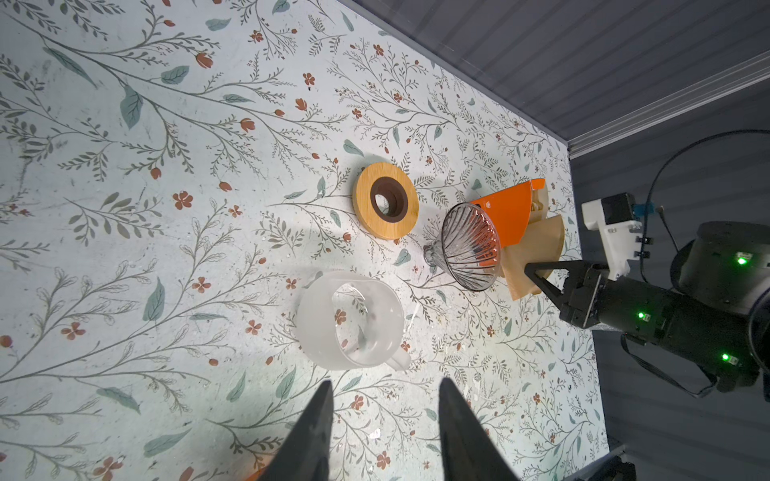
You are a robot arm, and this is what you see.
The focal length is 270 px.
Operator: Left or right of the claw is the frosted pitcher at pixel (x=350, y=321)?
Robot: left
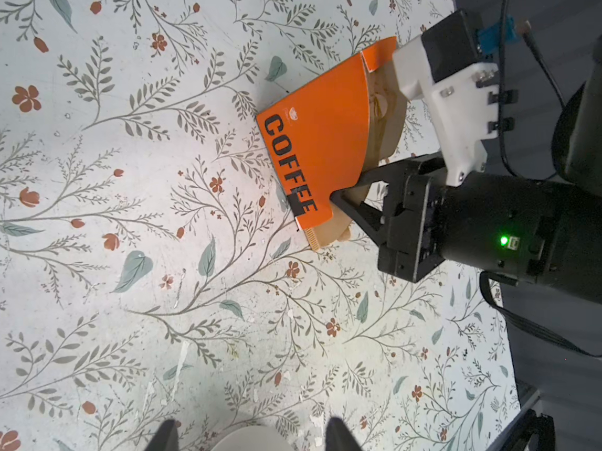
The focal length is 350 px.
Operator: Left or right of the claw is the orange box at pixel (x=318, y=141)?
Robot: right
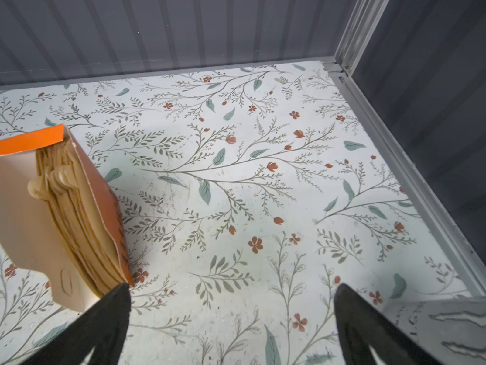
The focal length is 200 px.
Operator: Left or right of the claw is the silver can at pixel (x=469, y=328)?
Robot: right
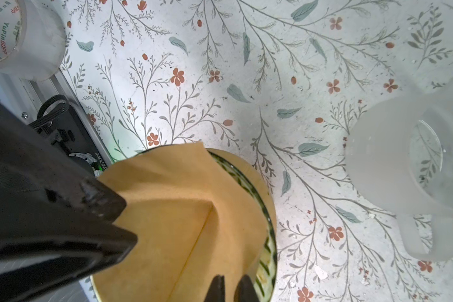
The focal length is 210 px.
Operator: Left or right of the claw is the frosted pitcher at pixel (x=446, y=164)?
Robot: right
